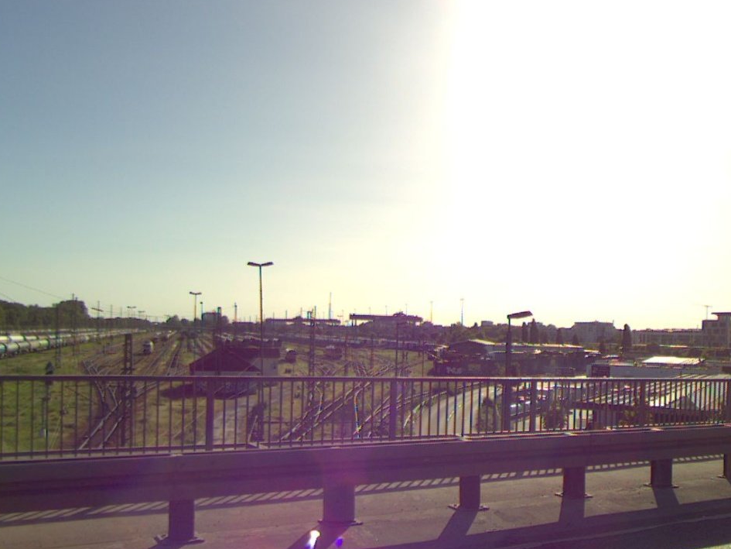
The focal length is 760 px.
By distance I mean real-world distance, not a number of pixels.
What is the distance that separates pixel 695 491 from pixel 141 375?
6.05m

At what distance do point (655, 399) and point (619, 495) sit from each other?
5449 mm

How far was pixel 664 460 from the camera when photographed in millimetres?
8111

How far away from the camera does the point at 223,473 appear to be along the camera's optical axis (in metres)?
5.51

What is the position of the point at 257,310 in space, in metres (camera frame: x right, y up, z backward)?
(-4.63, -1.58, -33.62)

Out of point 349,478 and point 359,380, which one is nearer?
point 349,478

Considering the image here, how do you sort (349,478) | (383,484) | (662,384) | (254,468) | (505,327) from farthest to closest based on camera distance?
1. (505,327)
2. (662,384)
3. (383,484)
4. (349,478)
5. (254,468)

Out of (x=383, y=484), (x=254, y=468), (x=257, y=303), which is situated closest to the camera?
(x=254, y=468)

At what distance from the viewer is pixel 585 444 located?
287 inches

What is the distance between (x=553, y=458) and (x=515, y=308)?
1722 cm

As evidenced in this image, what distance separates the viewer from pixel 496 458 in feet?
22.0

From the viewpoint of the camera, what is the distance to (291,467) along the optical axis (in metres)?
5.78

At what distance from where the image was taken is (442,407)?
1006 cm

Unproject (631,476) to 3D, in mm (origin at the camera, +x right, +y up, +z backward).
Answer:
(3015, -2185, -8273)

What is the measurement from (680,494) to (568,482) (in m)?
1.22

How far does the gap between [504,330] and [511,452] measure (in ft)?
57.8

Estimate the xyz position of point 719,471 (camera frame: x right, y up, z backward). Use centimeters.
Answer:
(421, -225, -865)

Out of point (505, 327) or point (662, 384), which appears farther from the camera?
point (505, 327)

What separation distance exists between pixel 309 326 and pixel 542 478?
2086 inches

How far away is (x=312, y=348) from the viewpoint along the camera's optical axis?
60516mm

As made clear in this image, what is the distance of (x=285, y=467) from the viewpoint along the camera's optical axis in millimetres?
5746

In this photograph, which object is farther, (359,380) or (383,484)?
(359,380)

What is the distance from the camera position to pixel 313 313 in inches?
2376
